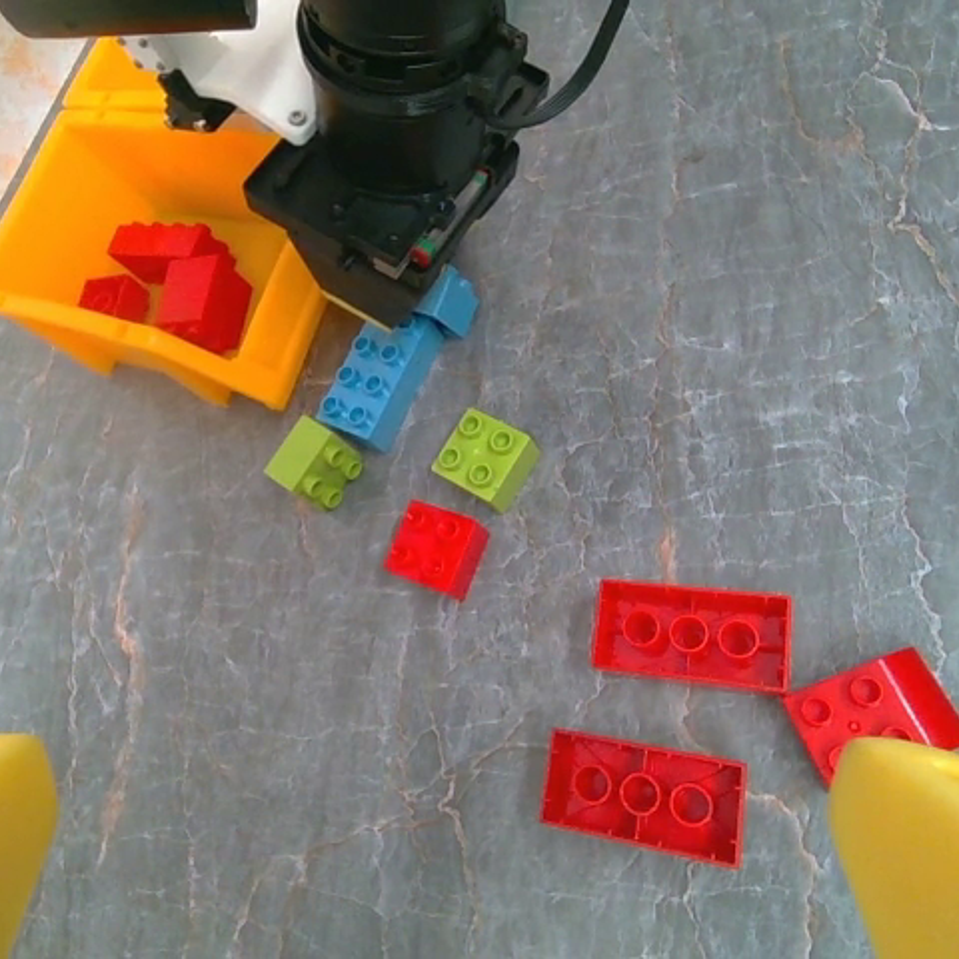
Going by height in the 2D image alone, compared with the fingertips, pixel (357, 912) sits lower.
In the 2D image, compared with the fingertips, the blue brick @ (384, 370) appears higher.
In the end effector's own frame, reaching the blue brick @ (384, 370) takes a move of 26 mm left, 37 mm down and 269 mm forward.
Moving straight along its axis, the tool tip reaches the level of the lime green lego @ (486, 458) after 226 mm.
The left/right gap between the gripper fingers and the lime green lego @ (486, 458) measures 19 mm right.
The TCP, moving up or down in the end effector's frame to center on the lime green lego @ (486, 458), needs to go 60 mm down.
